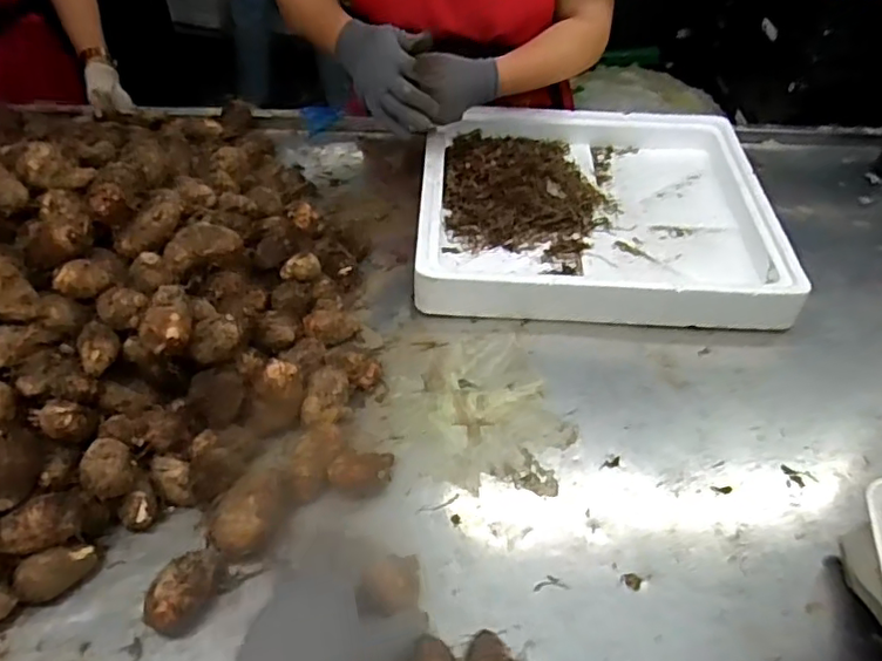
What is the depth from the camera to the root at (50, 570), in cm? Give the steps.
Edge pixels: (13, 588), (99, 555)
Real size across the line of sight ≈ 7.4 cm
Apparent size = √((99 − 13)² + (588 − 555)²) = 92 px
Focal length ≈ 670 px
Distance from the camera = focal length × real size ÷ apparent size = 670 × 7.4 ÷ 92 = 53.9 cm
